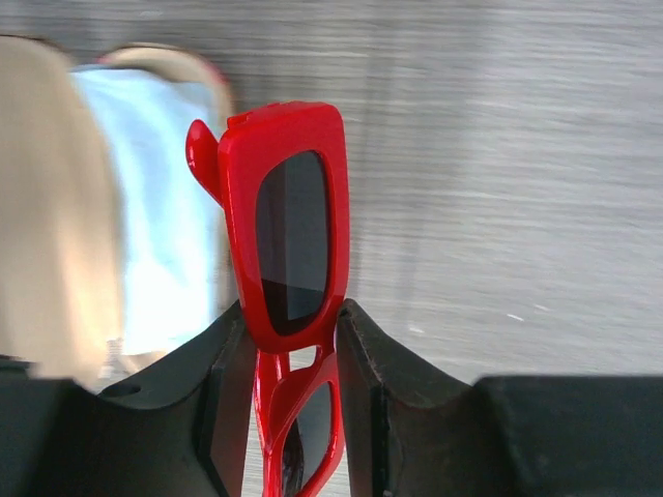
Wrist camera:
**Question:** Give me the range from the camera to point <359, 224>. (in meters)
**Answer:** Close to 0.196 meters.

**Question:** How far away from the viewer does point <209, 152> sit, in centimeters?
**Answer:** It's roughly 9.9 centimeters from the lens.

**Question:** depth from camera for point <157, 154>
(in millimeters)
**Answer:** 172 millimeters from the camera.

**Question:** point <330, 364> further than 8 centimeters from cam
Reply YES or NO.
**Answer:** YES.

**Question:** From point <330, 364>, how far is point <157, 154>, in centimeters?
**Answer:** Straight line: 10.5 centimeters.

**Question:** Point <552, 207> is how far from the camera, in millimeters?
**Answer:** About 187 millimeters.

